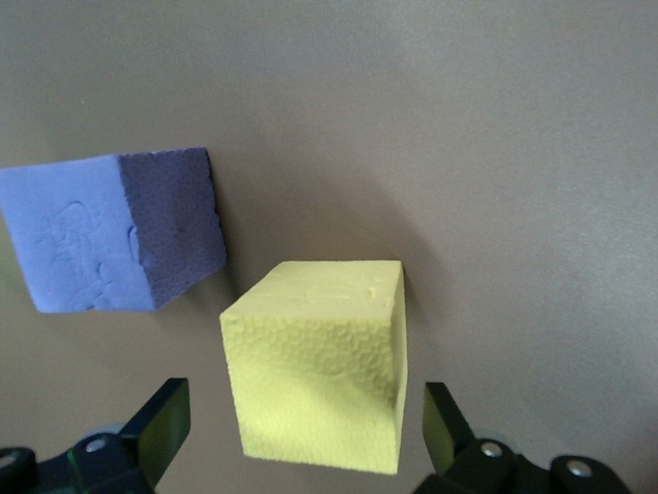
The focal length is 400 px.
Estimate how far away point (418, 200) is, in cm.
17.0
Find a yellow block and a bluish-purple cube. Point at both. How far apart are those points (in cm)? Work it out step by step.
Yellow block: at (320, 366), depth ~ 13.1 cm
Bluish-purple cube: at (113, 228), depth ~ 14.0 cm
Offset in the image plane ~ 8.7 cm
Depth offset = 14.0 - 13.1 = 0.9 cm
Straight-line distance = sqrt(offset in the image plane**2 + depth offset**2) = sqrt(8.7**2 + 0.9**2) = 8.7 cm
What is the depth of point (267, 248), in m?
0.193
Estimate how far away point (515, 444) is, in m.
0.190
